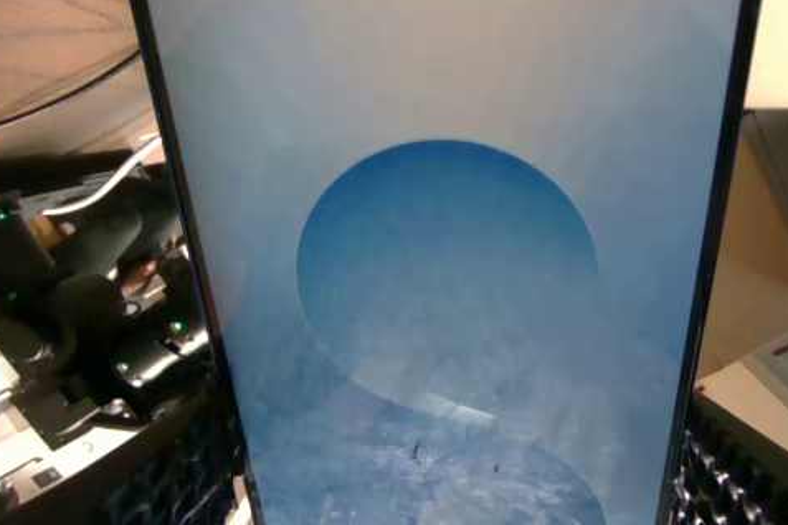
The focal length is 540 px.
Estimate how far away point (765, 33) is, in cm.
69.9
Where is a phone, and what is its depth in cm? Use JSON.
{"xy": [450, 94], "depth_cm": 7.1}
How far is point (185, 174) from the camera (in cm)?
7.7
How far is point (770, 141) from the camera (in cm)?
91.0
